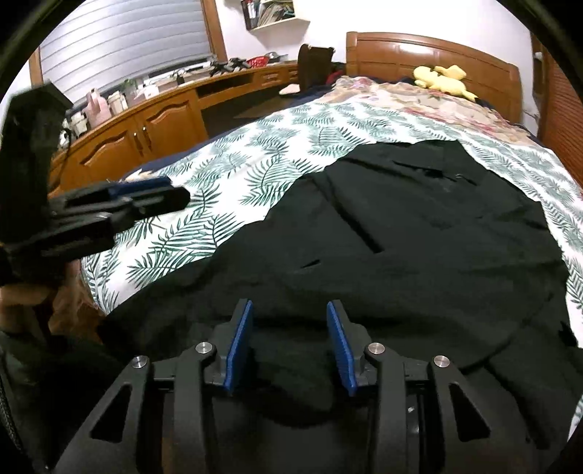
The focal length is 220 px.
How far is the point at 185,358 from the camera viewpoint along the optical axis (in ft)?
0.228

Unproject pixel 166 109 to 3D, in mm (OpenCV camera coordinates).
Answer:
(-584, -661, 784)

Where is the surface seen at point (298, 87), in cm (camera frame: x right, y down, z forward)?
(5.5, -116.2, 130.2)

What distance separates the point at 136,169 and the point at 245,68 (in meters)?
1.313

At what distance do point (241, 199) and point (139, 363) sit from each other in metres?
0.248

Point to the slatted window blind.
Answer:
[120,40]

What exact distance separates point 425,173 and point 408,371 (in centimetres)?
32.5

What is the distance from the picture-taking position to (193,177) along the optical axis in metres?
0.389

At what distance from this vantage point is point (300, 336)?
14.1 cm

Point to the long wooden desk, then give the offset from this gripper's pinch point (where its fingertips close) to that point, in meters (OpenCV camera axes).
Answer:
(164, 109), offset (-0.593, -0.691, 0.649)

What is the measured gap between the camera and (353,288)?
15.3 centimetres

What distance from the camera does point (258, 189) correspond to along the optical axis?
303 mm

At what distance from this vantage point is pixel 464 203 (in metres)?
0.241

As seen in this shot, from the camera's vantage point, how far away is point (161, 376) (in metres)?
0.064

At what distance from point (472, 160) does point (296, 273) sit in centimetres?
43.6

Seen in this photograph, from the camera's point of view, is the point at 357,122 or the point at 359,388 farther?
the point at 357,122

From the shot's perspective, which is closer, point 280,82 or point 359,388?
point 359,388

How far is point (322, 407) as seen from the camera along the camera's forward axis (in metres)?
0.109

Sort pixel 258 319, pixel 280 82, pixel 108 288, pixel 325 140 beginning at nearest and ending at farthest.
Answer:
pixel 258 319 < pixel 108 288 < pixel 325 140 < pixel 280 82
